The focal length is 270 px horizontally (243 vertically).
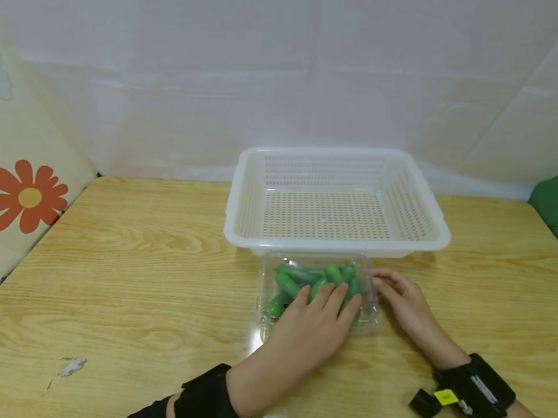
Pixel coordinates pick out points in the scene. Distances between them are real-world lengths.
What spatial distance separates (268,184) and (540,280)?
532 mm

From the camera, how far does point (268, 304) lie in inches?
14.88

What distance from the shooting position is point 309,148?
0.55 metres

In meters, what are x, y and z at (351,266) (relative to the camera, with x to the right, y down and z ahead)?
(0.116, 0.102, 0.433)

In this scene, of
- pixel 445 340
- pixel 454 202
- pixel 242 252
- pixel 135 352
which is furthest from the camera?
pixel 454 202

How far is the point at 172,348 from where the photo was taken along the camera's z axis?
1.323ft

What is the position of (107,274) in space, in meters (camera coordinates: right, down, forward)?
(-0.300, 0.128, 0.489)

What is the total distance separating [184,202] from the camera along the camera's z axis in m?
0.61

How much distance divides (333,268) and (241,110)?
1.124 ft

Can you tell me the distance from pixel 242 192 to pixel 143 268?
0.763 ft

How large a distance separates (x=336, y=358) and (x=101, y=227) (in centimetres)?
51.7

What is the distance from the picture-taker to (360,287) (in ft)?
1.40

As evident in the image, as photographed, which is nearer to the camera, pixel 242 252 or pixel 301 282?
pixel 301 282

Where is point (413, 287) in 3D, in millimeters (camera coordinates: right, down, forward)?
(196, 126, 391)

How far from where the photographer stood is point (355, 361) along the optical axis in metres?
0.38

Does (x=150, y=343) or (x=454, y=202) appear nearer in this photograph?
(x=150, y=343)

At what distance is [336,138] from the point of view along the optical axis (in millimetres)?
532

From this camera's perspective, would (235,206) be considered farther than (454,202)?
No

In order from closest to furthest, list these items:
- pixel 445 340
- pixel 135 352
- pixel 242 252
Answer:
pixel 445 340, pixel 135 352, pixel 242 252

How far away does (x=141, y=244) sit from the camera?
538 millimetres

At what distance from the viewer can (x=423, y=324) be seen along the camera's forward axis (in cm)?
36.0

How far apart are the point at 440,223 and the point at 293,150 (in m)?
0.30

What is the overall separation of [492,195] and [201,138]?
635 millimetres
